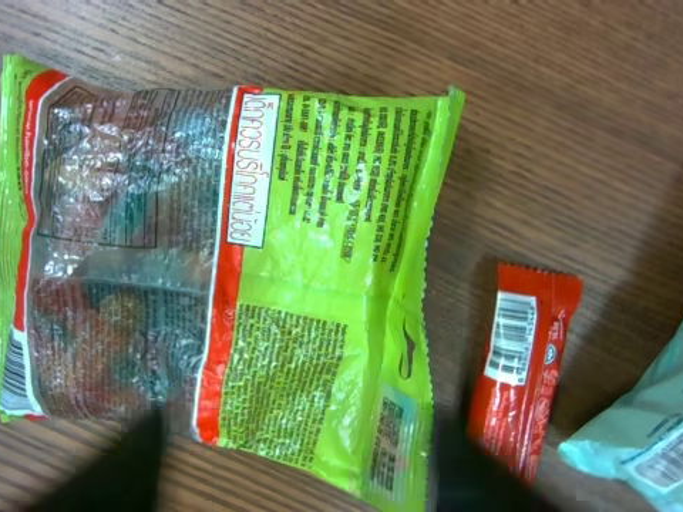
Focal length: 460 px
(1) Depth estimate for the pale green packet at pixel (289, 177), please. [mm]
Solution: Roughly 145 mm.
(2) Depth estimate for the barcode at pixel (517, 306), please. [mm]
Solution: Roughly 167 mm.
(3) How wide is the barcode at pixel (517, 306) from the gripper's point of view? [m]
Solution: Best guess: 0.014 m.
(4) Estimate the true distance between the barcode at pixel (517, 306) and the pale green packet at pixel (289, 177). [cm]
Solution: 9.5 cm or so.
